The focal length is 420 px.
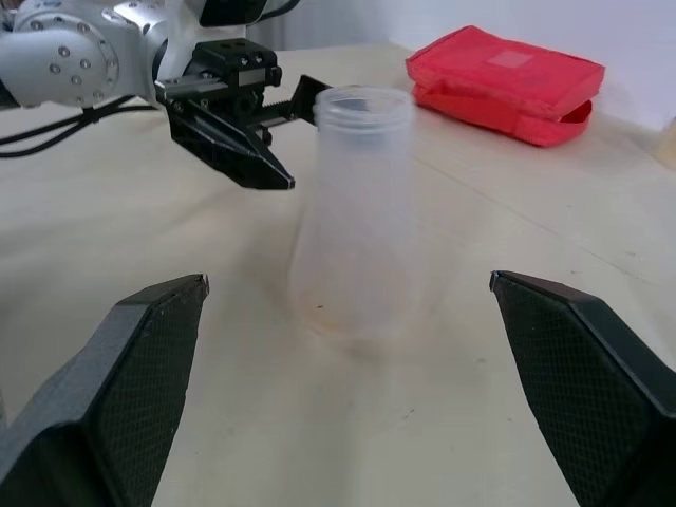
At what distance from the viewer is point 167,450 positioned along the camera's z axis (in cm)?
7.5

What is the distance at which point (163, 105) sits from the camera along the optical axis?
0.737ft

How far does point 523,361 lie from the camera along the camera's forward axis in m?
0.087

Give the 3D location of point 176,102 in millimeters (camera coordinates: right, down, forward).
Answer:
(-80, -78, 219)

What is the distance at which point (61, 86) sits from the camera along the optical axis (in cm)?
25.6

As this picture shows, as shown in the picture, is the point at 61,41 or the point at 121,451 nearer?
the point at 121,451

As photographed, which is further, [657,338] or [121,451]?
[657,338]

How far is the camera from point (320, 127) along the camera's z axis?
0.217 m

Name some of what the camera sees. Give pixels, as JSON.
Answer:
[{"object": "clear tapered bottle", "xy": [357, 211]}]

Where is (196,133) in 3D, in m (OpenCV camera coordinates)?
(-0.069, -0.061, 0.216)

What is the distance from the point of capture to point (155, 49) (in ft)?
0.842

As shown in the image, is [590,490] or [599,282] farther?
[599,282]

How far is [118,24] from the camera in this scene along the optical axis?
254 millimetres

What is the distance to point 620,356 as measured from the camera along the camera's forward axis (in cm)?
6.2

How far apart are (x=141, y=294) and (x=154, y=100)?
23.1 centimetres

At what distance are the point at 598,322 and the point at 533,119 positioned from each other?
1.722ft

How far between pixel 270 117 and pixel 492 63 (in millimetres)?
448

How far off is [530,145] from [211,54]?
43.6cm
